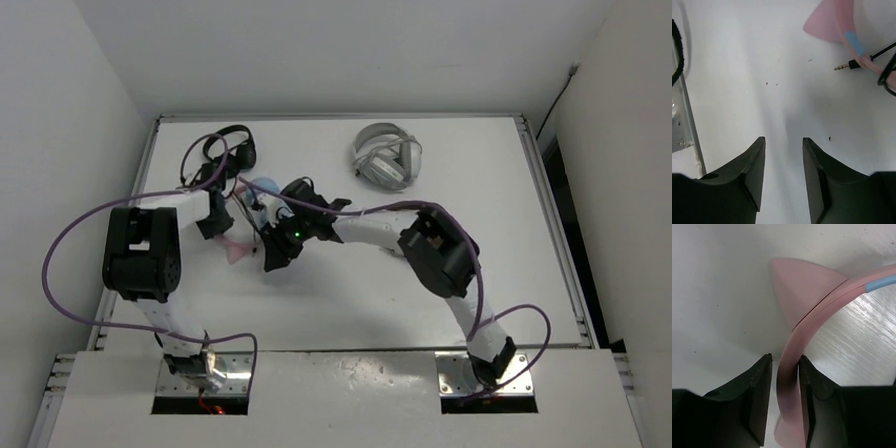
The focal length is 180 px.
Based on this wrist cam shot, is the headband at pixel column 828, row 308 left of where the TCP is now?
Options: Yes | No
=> No
